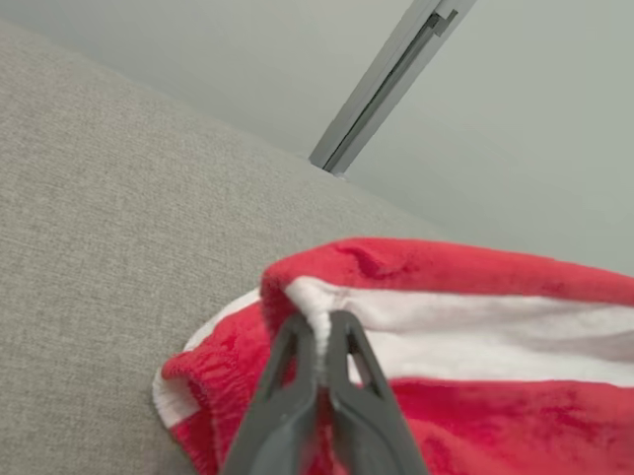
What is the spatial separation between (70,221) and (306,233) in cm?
13.3

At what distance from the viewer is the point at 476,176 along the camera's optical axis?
2.546 feet

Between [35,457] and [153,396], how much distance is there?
0.130ft

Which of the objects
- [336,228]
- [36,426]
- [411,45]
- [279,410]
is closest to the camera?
[279,410]

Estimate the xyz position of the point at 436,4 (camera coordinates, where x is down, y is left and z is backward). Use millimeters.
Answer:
(-285, -147, -616)

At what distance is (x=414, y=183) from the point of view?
2.547ft

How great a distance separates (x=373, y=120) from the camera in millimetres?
704

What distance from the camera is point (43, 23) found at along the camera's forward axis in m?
0.562

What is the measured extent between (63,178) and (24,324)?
0.082 m

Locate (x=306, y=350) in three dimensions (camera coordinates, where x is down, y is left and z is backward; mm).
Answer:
(21, 2, -89)

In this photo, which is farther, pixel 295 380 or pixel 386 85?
pixel 386 85

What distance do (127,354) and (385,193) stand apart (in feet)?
2.129

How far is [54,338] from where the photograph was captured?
159mm

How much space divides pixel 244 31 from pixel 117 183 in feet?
1.390

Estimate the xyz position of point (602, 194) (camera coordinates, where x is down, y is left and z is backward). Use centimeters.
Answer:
(-7.4, -49.3, -82.0)

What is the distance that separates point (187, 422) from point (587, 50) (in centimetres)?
72.5

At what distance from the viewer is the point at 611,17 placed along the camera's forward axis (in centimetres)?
63.9

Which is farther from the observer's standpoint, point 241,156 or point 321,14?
point 321,14

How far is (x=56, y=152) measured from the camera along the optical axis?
229 millimetres

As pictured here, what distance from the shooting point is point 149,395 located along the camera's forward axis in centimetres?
16.2

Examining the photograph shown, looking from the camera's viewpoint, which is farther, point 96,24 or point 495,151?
point 495,151

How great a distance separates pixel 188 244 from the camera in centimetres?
22.8

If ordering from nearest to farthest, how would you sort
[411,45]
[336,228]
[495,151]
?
[336,228] < [411,45] < [495,151]
